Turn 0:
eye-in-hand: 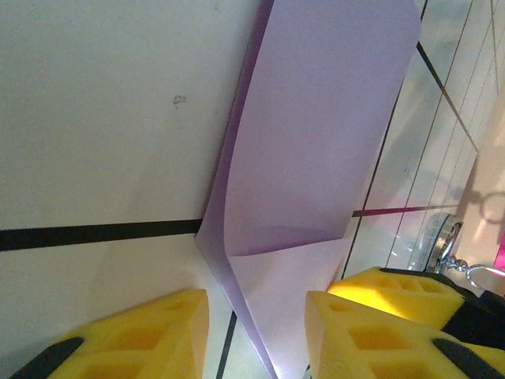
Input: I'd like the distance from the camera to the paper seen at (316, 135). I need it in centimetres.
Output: About 11.8 centimeters
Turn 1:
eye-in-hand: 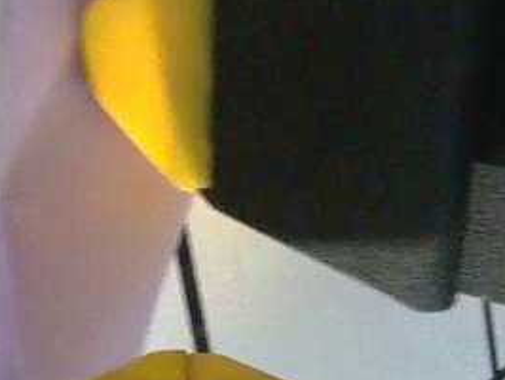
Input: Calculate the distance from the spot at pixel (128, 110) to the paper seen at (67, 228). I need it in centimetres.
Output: About 2.6 centimeters
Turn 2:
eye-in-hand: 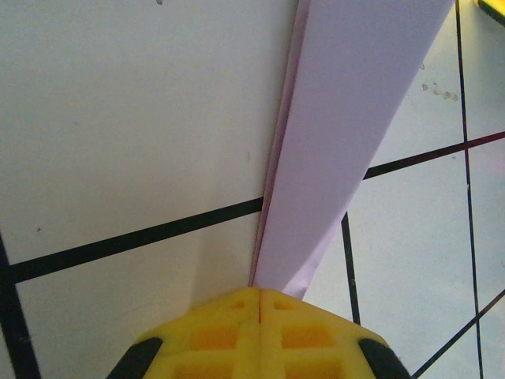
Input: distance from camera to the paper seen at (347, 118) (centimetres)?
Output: About 11.1 centimeters
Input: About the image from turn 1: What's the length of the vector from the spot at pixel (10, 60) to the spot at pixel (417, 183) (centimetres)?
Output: About 6.8 centimeters
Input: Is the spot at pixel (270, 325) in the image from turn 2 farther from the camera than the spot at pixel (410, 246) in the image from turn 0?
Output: No
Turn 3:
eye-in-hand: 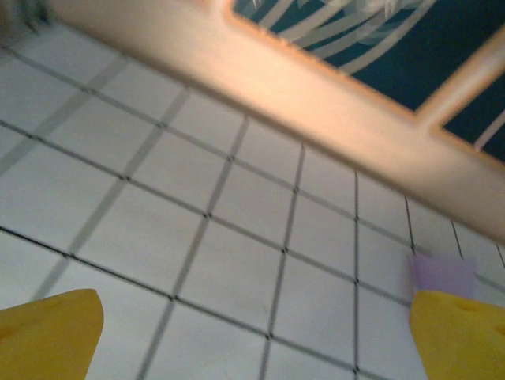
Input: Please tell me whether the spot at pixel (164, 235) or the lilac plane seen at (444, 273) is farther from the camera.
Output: The lilac plane seen at (444, 273)
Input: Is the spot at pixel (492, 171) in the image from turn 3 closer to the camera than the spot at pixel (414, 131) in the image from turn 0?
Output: No
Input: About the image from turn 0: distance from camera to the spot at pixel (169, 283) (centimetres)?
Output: About 8.5 centimeters
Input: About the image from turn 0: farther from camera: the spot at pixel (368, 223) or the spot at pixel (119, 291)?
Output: The spot at pixel (368, 223)
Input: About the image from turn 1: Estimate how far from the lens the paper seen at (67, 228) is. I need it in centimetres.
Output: About 13.1 centimeters
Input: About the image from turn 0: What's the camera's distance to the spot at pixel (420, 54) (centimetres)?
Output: About 18.3 centimeters
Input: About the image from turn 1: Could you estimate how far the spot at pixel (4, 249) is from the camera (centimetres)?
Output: About 12.3 centimeters
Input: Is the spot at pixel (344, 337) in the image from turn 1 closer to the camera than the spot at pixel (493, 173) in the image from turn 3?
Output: Yes
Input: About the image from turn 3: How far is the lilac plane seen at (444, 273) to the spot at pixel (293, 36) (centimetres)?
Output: About 40.3 centimeters
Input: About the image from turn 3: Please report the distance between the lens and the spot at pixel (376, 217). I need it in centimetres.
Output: About 47.1 centimeters
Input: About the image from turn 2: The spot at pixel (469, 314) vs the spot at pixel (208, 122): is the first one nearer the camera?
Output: No
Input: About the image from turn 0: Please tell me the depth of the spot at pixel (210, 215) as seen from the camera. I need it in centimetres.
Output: About 8.9 centimeters
